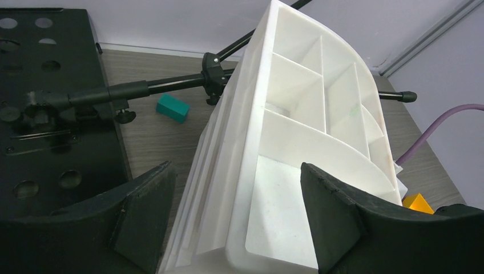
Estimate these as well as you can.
please estimate depth for the orange block at (416, 202)
Use inches. Answer in a sentence. -> The depth is 21.4 in.
Please work out how wide the teal block at (172, 107) is. Use inches. Tell me briefly. -> About 1.3 in across.
Please estimate the real-world length of the teal block at (172, 107), taking its longest visible dimension. Use inches. Tell me briefly. -> close to 2.0 in
Please tell me the depth of the teal block at (172, 107) as seen from the camera. Use inches. Tell me briefly. -> Close to 16.2 in.
